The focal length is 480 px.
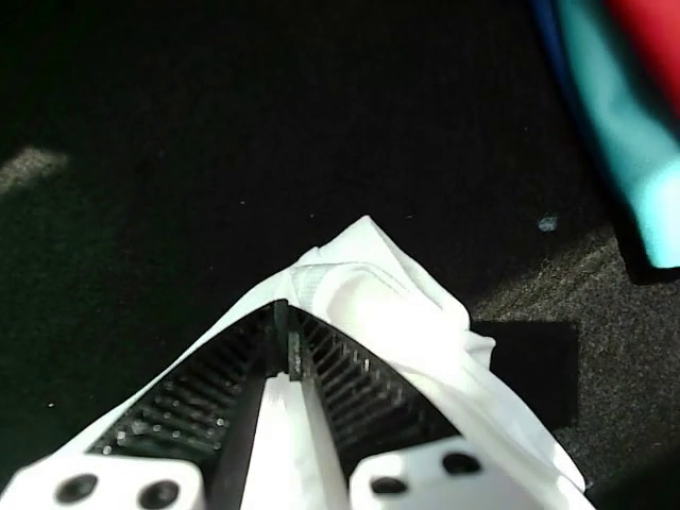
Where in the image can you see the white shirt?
[395, 310]

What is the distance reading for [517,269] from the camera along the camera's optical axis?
149 millimetres

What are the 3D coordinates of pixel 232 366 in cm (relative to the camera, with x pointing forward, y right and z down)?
(10.3, -2.0, 2.5)

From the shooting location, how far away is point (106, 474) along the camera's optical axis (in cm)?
7.2

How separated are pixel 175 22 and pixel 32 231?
0.073m

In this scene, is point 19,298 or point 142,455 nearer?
point 142,455

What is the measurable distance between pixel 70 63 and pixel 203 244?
0.064m

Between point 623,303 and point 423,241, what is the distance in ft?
0.217

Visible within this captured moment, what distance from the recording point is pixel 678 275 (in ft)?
0.499

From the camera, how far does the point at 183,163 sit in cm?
14.1

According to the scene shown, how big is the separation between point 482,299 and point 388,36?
84mm

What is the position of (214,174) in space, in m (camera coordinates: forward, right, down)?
(0.142, -0.033, -0.021)

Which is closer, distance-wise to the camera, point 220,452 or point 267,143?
point 220,452

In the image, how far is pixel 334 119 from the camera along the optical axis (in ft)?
0.472

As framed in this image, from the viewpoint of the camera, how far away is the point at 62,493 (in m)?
0.069

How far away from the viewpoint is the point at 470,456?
3.07 inches

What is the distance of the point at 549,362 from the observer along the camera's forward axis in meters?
0.151
